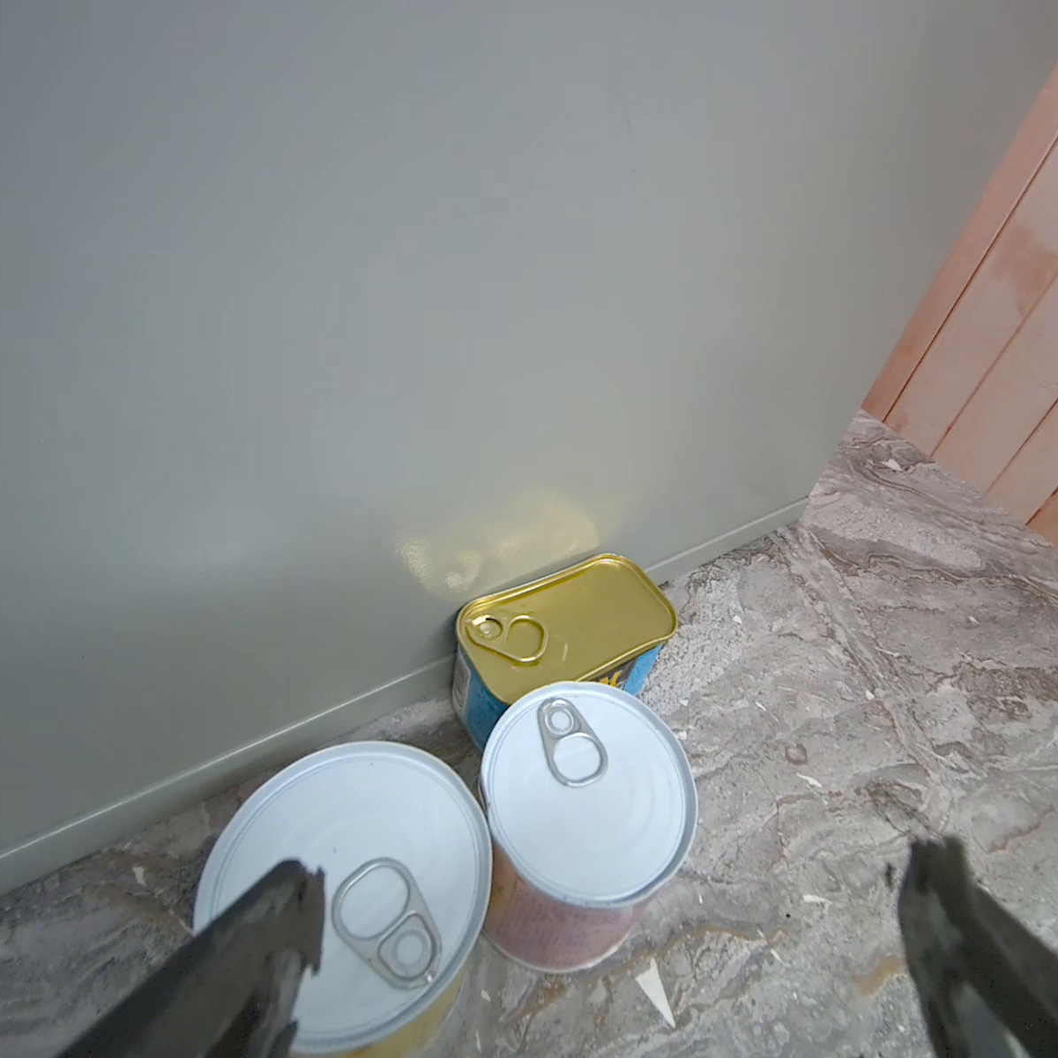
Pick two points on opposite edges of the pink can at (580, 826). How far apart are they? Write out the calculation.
Actual size ~ 7.0 cm
Edges: (489, 831), (697, 820)
Size in pixels = sqrt((697 - 489)**2 + (831 - 820)**2) = 208 px
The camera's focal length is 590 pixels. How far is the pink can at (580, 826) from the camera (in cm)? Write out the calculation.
Distance from the camera = focal length * actual size / size in pixels = 590 * 7.0 / 208 = 19.9 cm
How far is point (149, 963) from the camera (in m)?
0.188
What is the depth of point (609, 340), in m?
0.212
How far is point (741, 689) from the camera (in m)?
0.330
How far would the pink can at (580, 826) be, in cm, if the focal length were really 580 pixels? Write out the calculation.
Distance from the camera = focal length * actual size / size in pixels = 580 * 7.0 / 208 = 19.5 cm
